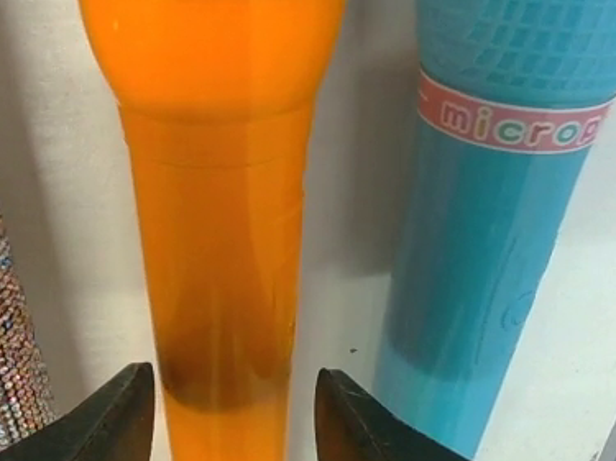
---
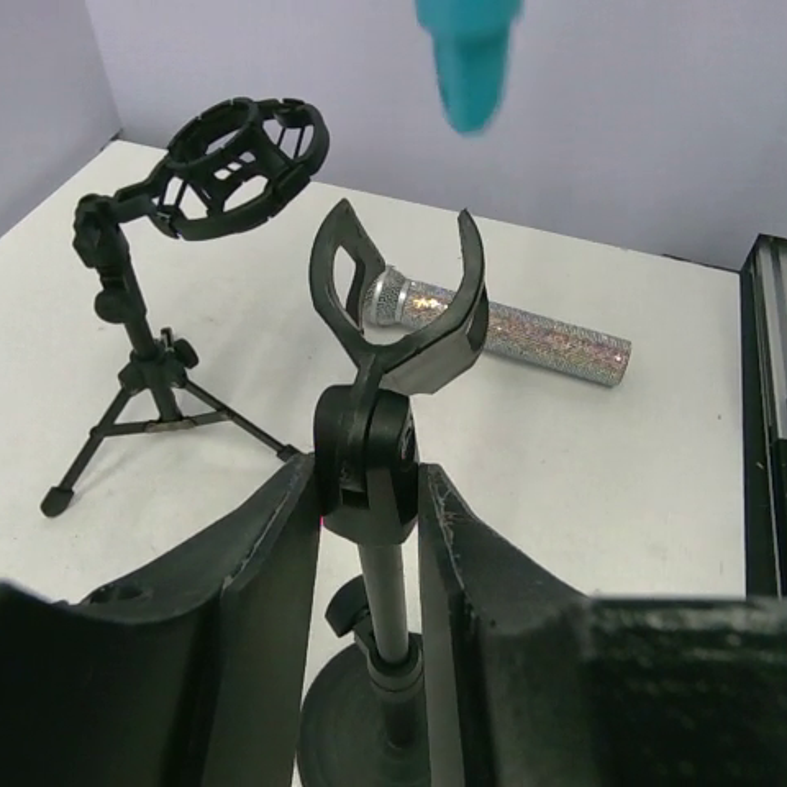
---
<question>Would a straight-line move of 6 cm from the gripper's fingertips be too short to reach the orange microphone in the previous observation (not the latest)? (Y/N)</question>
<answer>Y</answer>
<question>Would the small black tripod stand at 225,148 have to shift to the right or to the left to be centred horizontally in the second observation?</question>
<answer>right</answer>
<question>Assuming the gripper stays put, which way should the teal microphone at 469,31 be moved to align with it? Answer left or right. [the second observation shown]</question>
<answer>left</answer>
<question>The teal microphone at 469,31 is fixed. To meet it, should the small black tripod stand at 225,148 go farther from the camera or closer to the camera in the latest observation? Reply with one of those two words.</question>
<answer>closer</answer>
